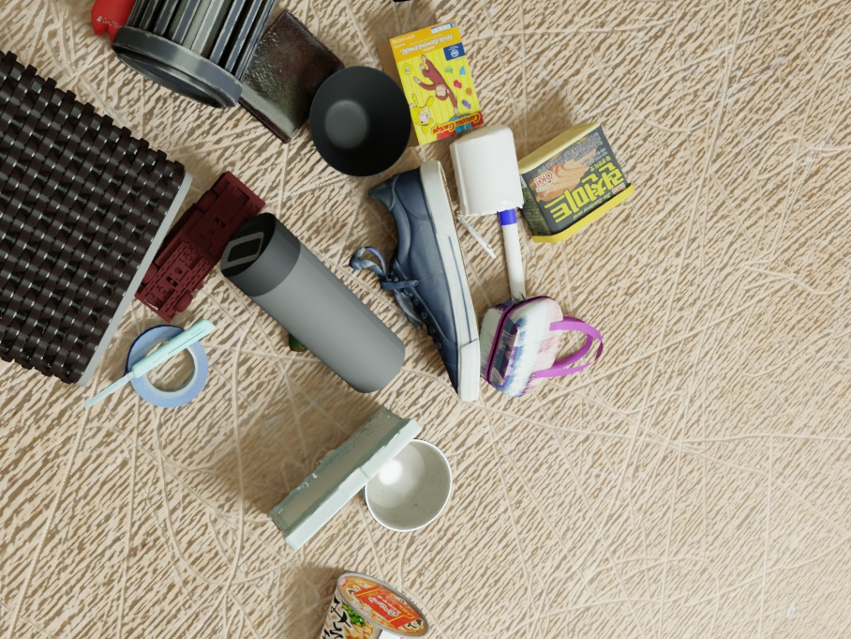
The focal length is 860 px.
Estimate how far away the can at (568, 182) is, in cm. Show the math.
Opposite edges: (522, 214), (620, 164)
Physical size across the line of sight ≈ 13.8 cm
Apparent size = √((620 − 522)² + (214 − 164)²) = 110 px
Depth = focal length × physical size ÷ apparent size = 860 × 13.8 ÷ 110 = 107.9 cm
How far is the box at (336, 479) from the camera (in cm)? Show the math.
Opposite edges: (284, 540), (410, 418)
Physical size across the line of sight ≈ 20.4 cm
Apparent size = √((410 − 284)² + (540 − 418)²) = 175 px
Depth = focal length × physical size ÷ apparent size = 860 × 20.4 ÷ 175 = 100.3 cm
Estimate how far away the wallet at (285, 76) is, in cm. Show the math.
Opposite edges: (314, 35), (257, 119)
Physical size across the line of sight ≈ 11.6 cm
Apparent size = √((314 − 257)² + (119 − 35)²) = 102 px
Depth = focal length × physical size ÷ apparent size = 860 × 11.6 ÷ 102 = 97.8 cm
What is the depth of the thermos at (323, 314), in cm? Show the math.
Opposite edges: (236, 231), (390, 382)
Physical size across the line of sight ≈ 24.0 cm
Apparent size = √((390 − 236)² + (382 − 231)²) = 216 px
Depth = focal length × physical size ÷ apparent size = 860 × 24.0 ÷ 216 = 95.6 cm
